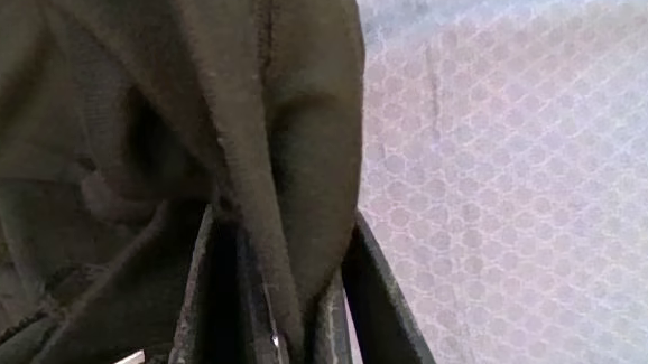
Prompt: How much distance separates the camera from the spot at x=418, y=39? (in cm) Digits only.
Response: 21.0

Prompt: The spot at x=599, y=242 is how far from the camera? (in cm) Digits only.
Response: 21.5

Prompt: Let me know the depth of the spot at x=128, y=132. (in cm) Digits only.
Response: 14.7

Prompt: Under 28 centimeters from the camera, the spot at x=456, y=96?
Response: yep

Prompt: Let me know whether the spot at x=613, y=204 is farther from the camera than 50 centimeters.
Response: nope

